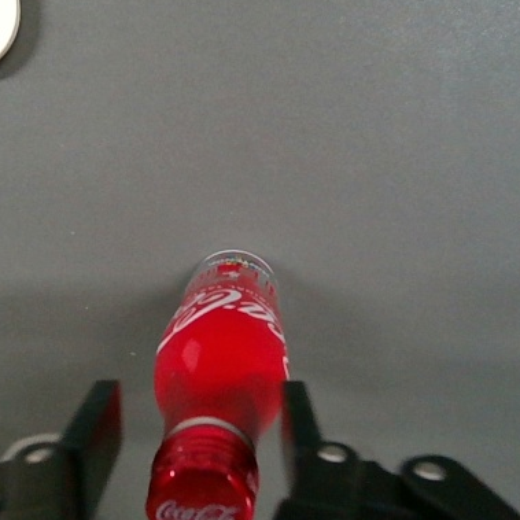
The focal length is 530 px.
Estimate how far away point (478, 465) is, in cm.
32.5
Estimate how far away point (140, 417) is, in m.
0.324
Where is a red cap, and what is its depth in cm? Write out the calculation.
Pixel: (206, 475)
Opposite edges: (151, 481), (254, 498)
Size in the image = sqrt((254 - 151)^2 + (498 - 481)^2) = 104 px
True size: about 2.5 cm
Depth = focal length * true size / size in the image = 530 * 2.5 / 104 = 12.7 cm
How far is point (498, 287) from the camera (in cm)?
30.6
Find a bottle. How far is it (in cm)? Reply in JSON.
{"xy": [221, 356], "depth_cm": 17.6}
